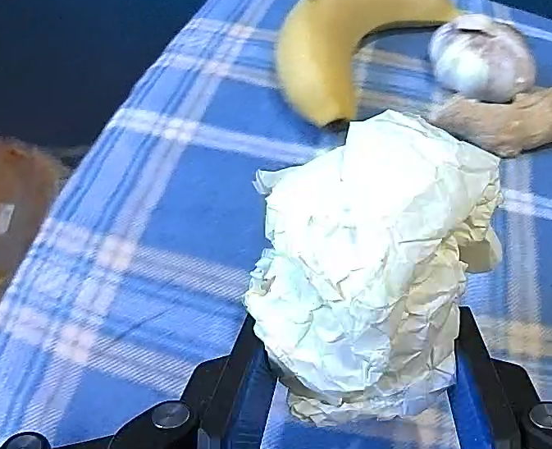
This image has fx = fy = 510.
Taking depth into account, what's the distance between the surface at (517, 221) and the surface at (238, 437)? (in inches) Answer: 6.4 inches.
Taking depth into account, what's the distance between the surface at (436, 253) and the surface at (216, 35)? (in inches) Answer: 8.6 inches.
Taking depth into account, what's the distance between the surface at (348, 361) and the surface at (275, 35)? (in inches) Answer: 8.7 inches.
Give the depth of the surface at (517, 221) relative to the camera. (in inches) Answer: 7.7 inches.
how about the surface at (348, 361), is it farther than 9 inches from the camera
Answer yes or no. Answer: No.
